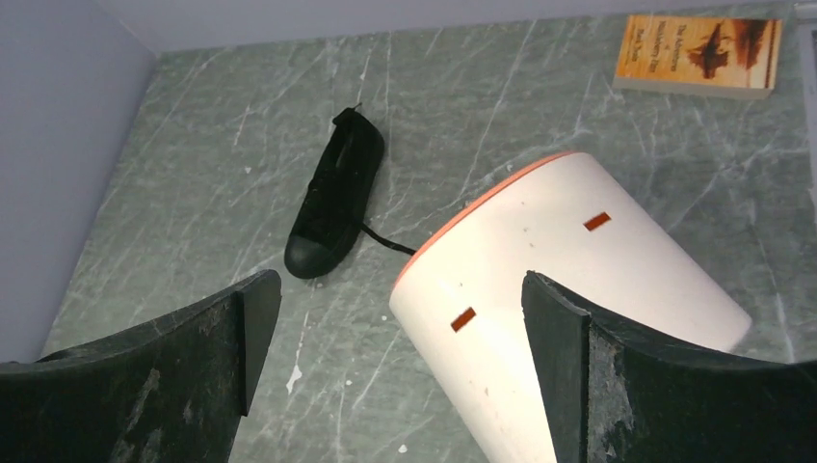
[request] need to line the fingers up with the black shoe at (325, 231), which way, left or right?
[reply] To bring the tool in line with the black shoe, nudge it left.
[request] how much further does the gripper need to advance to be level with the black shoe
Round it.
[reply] Depth-wise, along the approach, the black shoe lies in front of the fingers by 29 cm.
